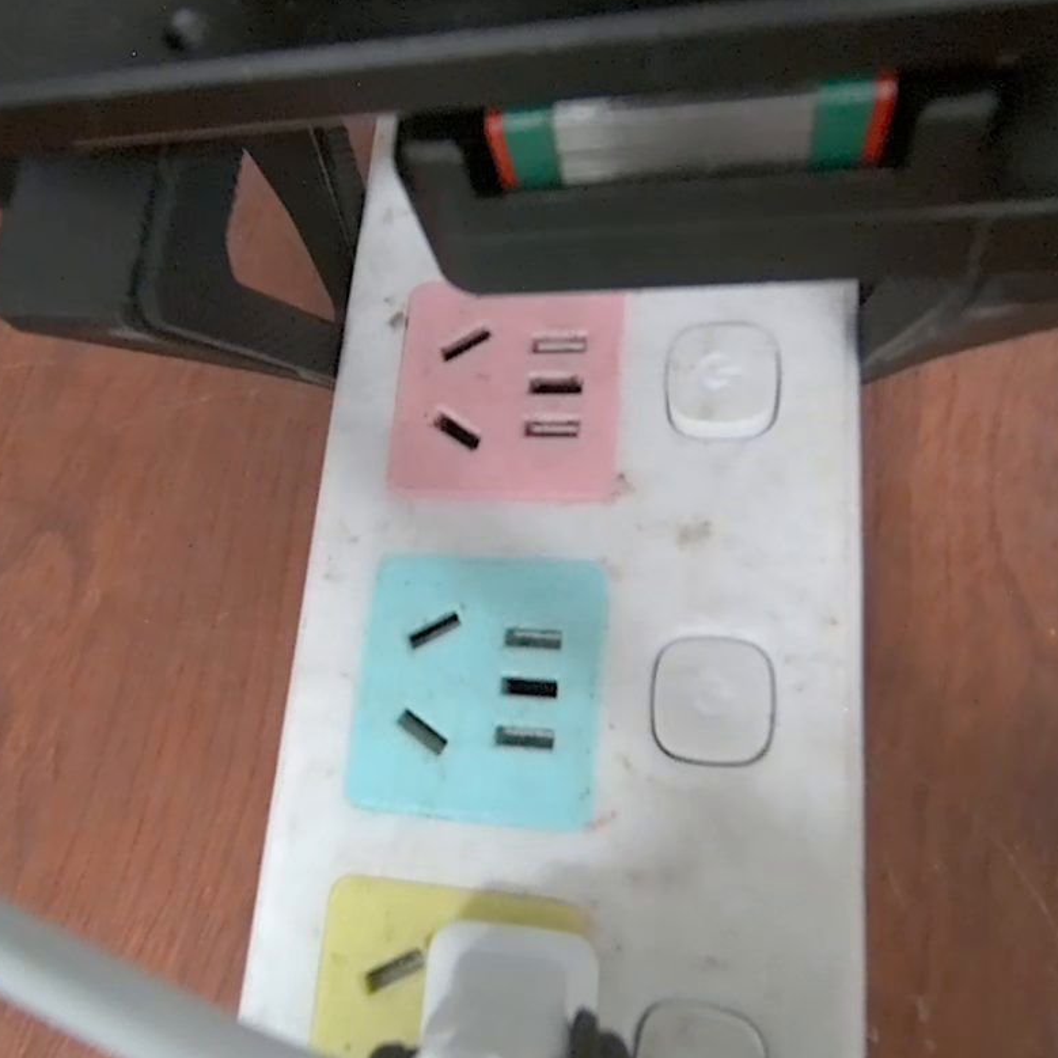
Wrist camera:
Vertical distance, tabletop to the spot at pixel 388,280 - 3.3 centimeters
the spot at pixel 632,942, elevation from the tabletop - 3.1 centimeters
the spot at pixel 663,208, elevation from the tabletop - 7.9 centimeters
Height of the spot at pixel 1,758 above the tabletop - 0.0 centimeters
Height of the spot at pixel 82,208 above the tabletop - 7.0 centimeters
